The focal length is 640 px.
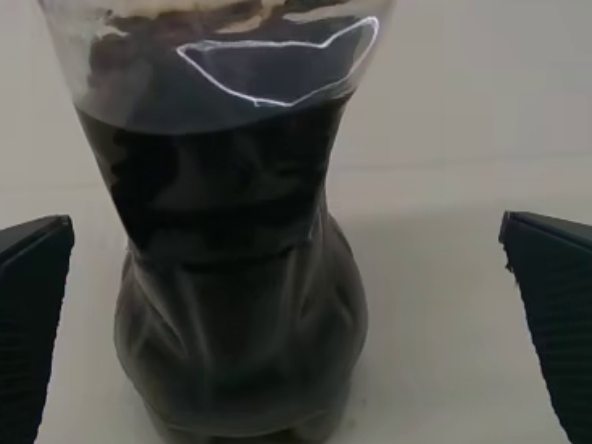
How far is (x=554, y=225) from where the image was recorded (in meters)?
0.10

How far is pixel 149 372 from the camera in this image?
0.14 metres

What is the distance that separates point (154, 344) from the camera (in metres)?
0.14

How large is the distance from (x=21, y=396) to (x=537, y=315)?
72 millimetres

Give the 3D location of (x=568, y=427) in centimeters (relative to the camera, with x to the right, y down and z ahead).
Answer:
(3.6, 2.7, 8.9)

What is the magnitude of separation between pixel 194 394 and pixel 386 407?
0.05m

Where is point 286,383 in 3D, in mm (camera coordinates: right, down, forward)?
(-2, 35, 142)

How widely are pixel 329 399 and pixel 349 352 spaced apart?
0.038 ft

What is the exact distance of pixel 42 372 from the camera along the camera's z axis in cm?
8.3

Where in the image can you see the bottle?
(223, 191)

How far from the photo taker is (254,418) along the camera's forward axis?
0.14 m

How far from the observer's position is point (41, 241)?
0.09 m

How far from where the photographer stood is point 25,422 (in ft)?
0.25

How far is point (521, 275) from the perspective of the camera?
10.1cm
